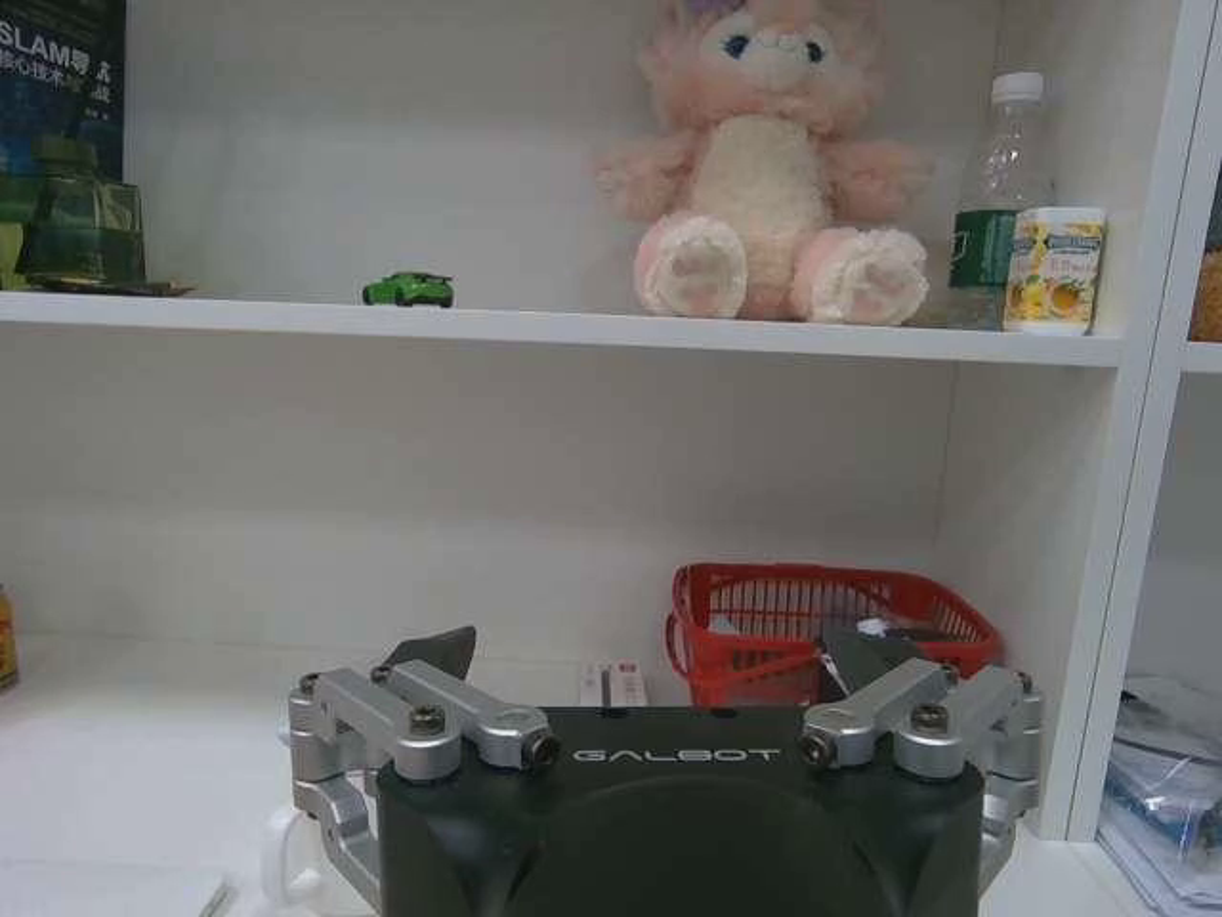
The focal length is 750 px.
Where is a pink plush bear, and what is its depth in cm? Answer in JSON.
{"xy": [766, 85], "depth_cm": 53.9}
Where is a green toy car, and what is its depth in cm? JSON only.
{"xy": [409, 287], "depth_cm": 50.8}
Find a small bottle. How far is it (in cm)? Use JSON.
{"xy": [1007, 182], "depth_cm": 53.1}
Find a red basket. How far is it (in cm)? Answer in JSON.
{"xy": [770, 610], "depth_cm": 73.4}
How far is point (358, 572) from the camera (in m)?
0.754
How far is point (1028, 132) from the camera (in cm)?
53.2
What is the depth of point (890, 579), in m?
0.724
